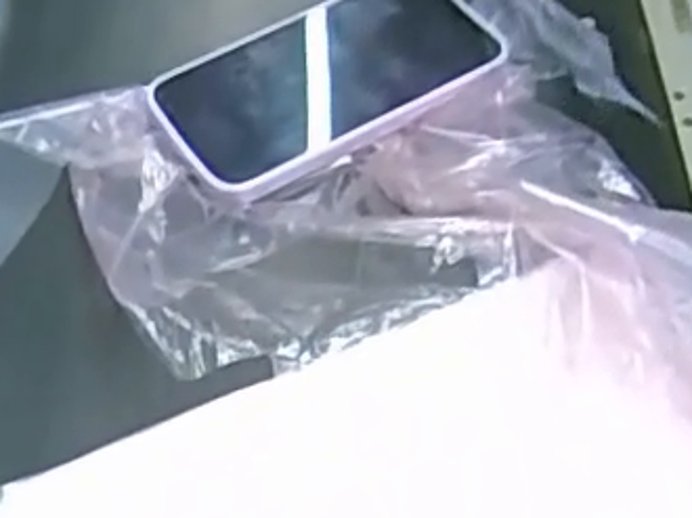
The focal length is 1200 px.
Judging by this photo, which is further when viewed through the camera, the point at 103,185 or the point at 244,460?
the point at 103,185

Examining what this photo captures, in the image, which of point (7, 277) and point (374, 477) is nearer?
point (374, 477)

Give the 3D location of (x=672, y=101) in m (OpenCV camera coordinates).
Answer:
(0.142, -0.069, 0.536)

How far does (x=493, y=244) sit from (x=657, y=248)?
0.251 ft

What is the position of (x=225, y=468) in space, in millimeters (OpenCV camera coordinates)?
(-41, 72, 413)

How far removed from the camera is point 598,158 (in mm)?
492

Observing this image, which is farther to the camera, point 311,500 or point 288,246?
point 288,246

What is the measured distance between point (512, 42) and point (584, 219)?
0.137m

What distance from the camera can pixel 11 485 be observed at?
402mm

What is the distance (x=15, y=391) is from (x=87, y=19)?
182mm

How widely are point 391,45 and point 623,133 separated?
0.348 ft

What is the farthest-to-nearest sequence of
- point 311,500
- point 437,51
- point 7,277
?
point 437,51, point 7,277, point 311,500

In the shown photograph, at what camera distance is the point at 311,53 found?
0.521 meters

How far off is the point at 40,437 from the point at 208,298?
79 mm

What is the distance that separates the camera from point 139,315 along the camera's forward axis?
420mm

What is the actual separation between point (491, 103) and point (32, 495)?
237mm

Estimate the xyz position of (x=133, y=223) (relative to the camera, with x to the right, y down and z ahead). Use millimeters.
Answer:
(-82, -14, 456)

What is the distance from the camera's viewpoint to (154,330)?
16.54 inches

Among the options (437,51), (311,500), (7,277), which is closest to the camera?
(311,500)

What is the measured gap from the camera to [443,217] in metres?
0.463

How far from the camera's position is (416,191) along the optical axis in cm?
48.2

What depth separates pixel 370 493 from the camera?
0.405m

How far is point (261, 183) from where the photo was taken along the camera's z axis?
0.480 metres
